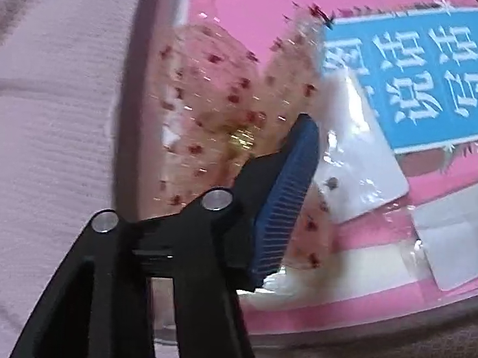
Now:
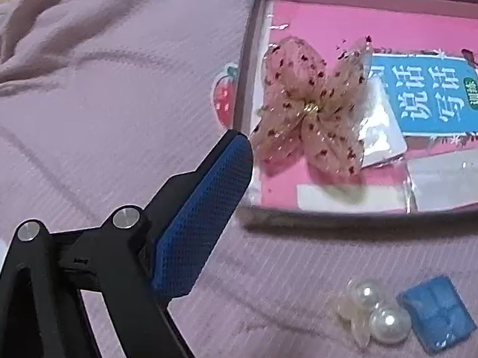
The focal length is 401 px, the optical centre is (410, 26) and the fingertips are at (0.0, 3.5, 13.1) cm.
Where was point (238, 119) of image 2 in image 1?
[127, 177]
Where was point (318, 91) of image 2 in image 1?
[244, 113]
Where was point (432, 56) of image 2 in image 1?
[432, 10]
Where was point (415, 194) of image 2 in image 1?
[429, 261]
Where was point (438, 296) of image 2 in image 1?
out of view
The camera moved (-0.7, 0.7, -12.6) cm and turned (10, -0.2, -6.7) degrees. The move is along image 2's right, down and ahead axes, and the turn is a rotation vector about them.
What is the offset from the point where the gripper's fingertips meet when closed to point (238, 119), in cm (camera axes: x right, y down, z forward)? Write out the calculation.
Same point in image 1: (127, 177)
Lens distortion: too large to triangulate
Depth by eye ≈ 23.7 cm
Right of the camera ≈ -11.2 cm
Down from the camera ≈ 6.0 cm
Offset = (right, down, depth) - fingertips = (-11.2, 6.0, 23.7) - (0.0, 3.5, 13.1) = (-11.2, 2.5, 10.6) cm
Is that point where the fingertips would close? no
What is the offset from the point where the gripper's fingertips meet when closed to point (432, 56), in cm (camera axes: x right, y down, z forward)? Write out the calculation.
Same point in image 1: (432, 10)
Lens distortion: small
Without the rotation = (432, 10) rotated by (-10, 0.2, 6.7) degrees = (431, 83)
Shift in y = 83 - 56 = 27 px
Pixels from centre = 83 - 26 = 57 px
Depth = (focal length × move down - pixels from centre × move ahead) / shift = (401 × 0.7 - 57 × (-12.6)) / 27 = (280.7 - (-718.2)) / 27 = 998.9 / 27 = 37.0 cm
Right of the camera = (x - centre x) × depth / focal length = (432 - 410) × 37.0 / 401 = 2.0 cm
Down from the camera = (y - centre y) × depth / focal length = (56 - 26) × 37.0 / 401 = 2.8 cm
Offset = (right, down, depth) - fingertips = (2.0, 2.8, 37.0) - (0.0, 3.5, 13.1) = (2.0, -0.7, 23.9) cm
Is that point where the fingertips would close? no
